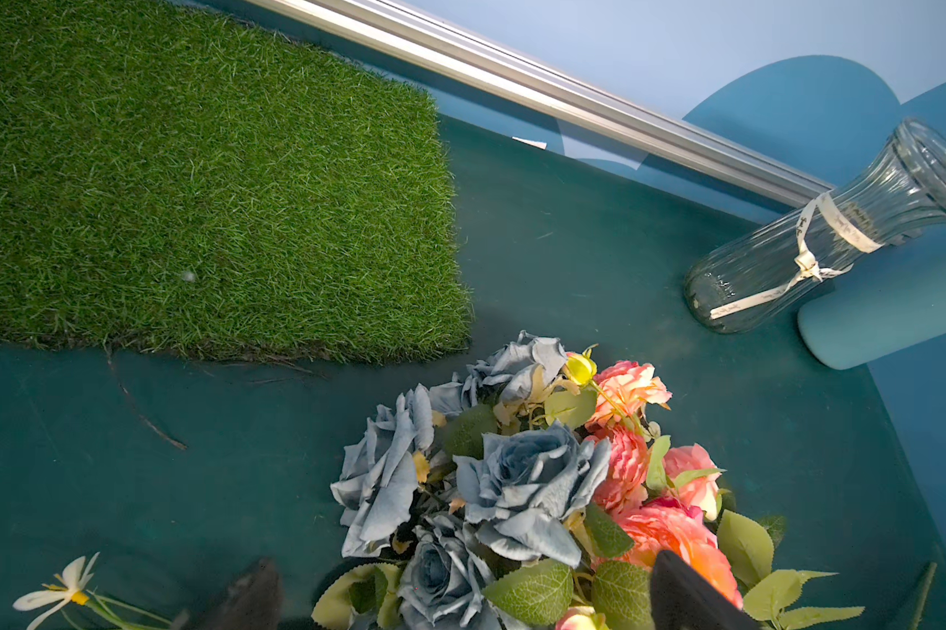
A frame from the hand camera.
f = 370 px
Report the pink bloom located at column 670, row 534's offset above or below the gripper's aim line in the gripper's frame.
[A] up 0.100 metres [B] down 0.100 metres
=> [B]
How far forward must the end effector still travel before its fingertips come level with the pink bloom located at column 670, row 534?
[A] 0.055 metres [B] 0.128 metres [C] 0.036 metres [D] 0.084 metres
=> [D]
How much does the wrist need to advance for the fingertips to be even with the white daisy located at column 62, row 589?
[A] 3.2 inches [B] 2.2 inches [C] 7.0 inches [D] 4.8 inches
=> [B]
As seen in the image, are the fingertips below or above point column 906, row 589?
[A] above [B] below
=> [A]
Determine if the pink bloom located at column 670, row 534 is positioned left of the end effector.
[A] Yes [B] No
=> [B]
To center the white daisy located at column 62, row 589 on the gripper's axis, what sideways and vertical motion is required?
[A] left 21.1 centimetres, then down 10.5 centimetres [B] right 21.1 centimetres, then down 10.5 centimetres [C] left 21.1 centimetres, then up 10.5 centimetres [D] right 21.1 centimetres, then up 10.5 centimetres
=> [A]
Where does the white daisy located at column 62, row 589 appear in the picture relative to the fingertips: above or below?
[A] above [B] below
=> [B]
